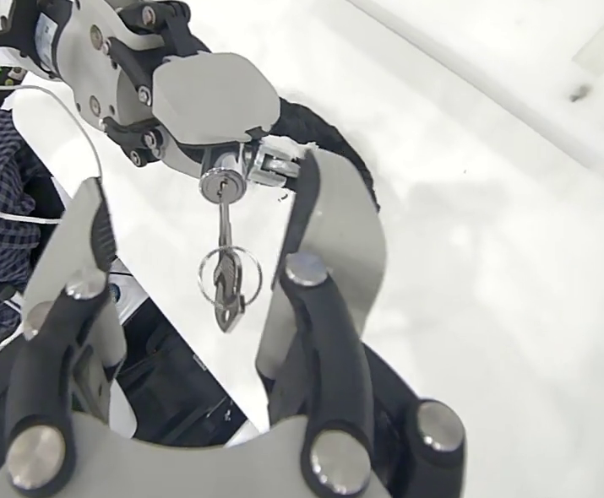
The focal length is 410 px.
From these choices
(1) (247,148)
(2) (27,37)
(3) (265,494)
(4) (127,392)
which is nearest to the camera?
(3) (265,494)

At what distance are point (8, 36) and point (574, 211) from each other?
0.449m

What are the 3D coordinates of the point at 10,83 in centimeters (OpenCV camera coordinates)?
(-64.5, -36.1, 73.1)

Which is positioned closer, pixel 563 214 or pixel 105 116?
pixel 105 116

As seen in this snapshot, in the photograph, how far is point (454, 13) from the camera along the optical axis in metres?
0.364

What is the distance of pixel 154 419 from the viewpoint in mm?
855

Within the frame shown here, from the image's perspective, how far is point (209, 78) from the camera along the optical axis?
0.159 meters

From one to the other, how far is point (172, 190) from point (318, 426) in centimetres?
46.1

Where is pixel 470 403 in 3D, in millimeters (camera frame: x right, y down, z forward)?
(146, 136, 418)

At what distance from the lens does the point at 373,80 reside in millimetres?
416

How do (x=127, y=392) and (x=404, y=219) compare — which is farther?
(x=127, y=392)

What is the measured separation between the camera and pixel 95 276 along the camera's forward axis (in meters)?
0.086

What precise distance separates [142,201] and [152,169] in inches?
1.78

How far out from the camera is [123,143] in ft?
0.645

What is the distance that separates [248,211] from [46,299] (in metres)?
0.384

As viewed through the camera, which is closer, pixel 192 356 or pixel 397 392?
pixel 397 392

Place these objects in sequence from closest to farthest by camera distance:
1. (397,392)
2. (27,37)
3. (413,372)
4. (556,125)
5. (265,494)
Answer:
(265,494) → (397,392) → (27,37) → (556,125) → (413,372)

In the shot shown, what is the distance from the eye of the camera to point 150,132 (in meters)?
0.187

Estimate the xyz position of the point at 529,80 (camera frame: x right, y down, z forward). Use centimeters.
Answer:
(18.7, -13.9, 35.4)

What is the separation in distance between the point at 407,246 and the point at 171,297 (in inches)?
11.06

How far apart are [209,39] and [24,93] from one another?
1.172 ft

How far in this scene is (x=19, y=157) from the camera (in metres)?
0.613

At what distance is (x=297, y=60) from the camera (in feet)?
1.423
